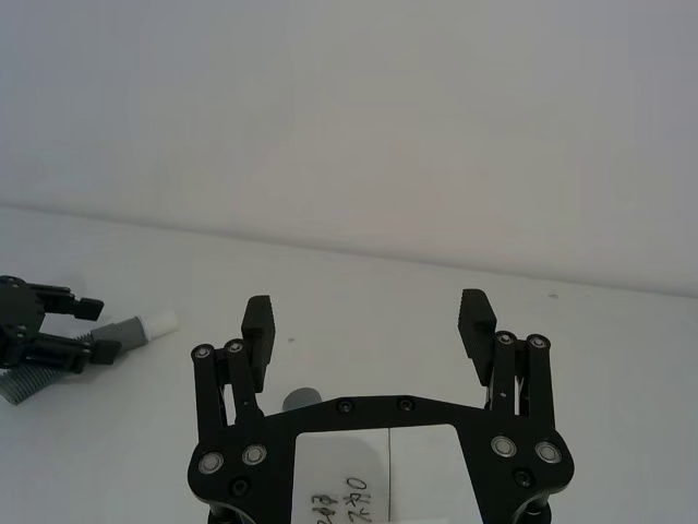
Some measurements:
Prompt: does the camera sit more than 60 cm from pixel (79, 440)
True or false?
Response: False.

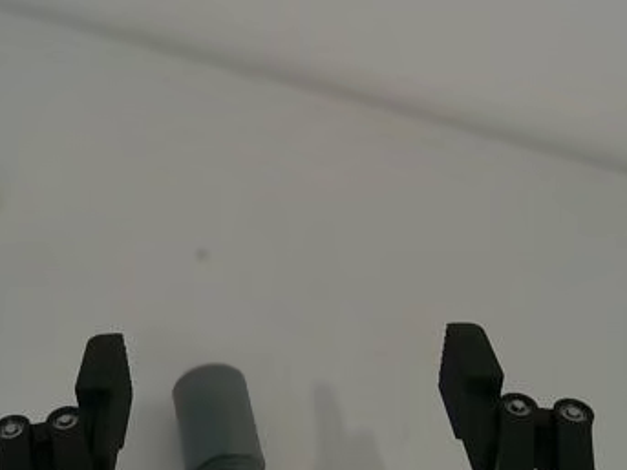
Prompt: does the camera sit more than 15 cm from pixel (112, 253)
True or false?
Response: True.

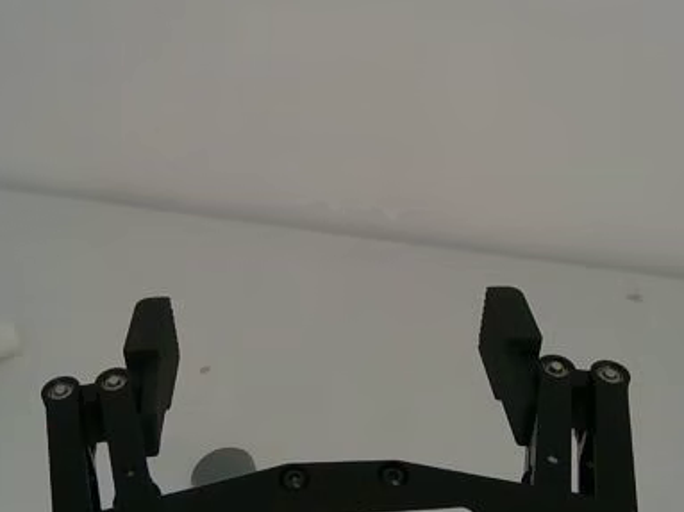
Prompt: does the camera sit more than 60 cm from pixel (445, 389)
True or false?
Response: False.

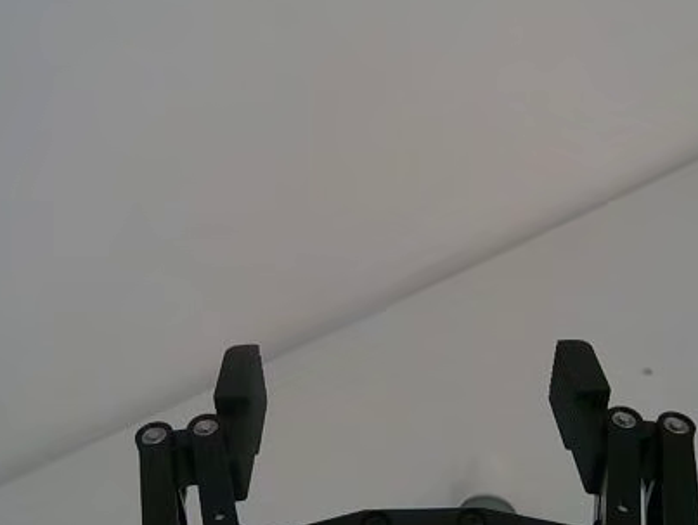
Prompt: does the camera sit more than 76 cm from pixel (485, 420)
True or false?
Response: False.

